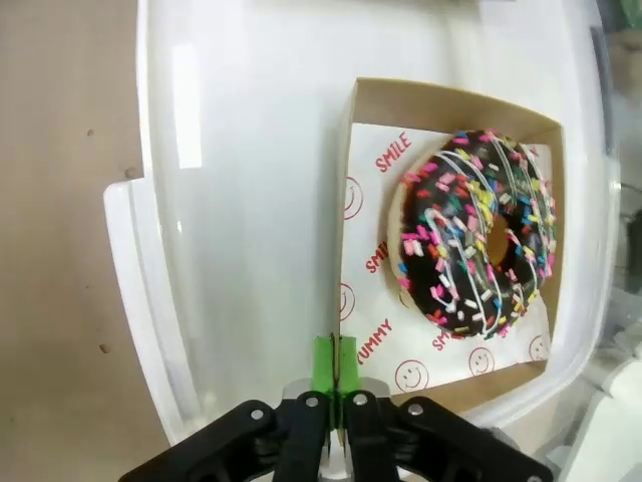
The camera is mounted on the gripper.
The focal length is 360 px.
please estimate depth for the spot at (311,222)
Answer: 15.2 cm
Is it the case that the spot at (594,51) lies farther from the camera than the spot at (434,423)? (Y/N)
Answer: Y
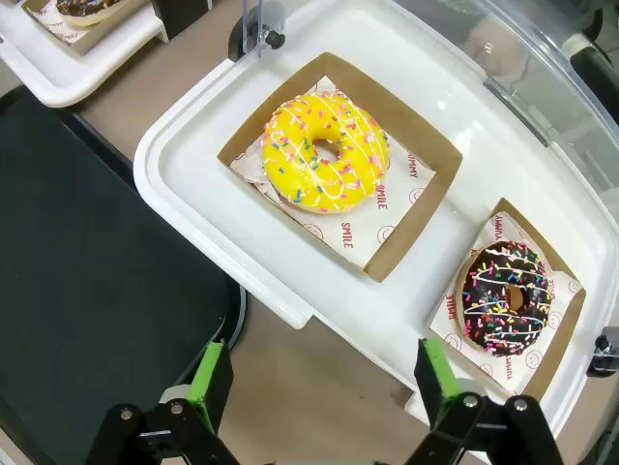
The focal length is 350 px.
please estimate depth for the white display tray at (193,166)
Answer: 24.9 cm
Is it the case that the spot at (92,418) lies farther from the camera than the spot at (303,51)? (Y/N)
Answer: N
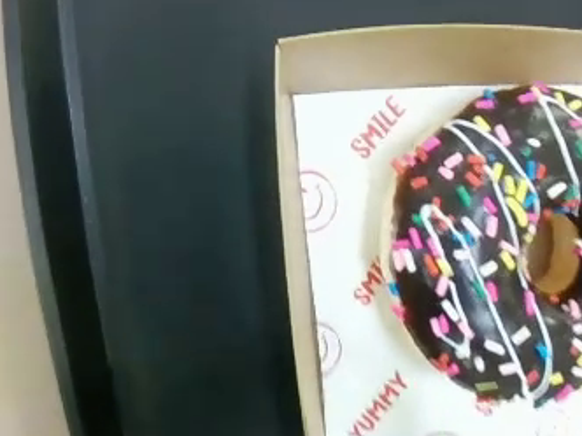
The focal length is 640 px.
please estimate depth for the tray at (163,207)
Answer: 18.1 cm
